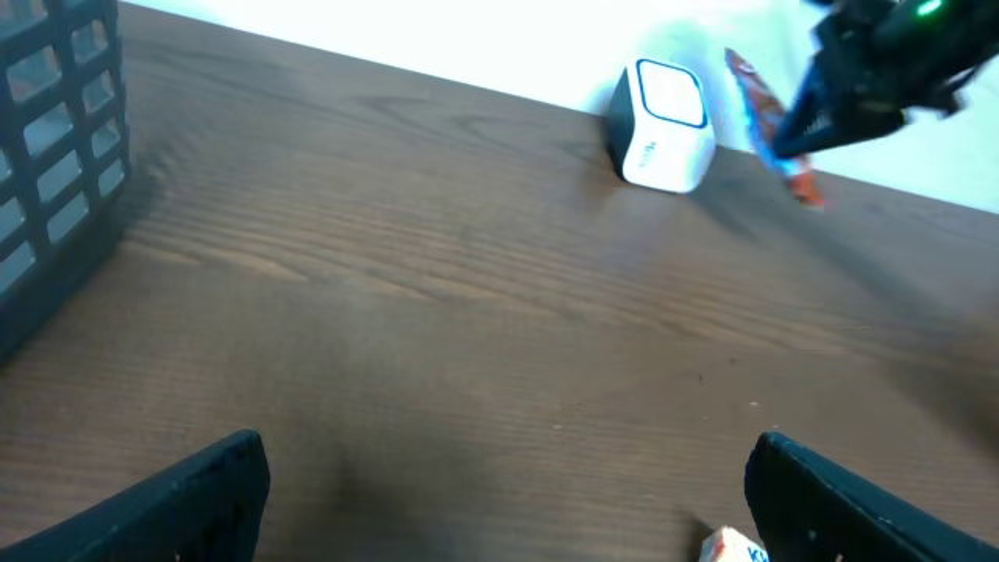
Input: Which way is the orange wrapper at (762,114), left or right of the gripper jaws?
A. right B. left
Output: A
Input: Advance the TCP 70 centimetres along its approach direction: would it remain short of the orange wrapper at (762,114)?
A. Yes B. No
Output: B
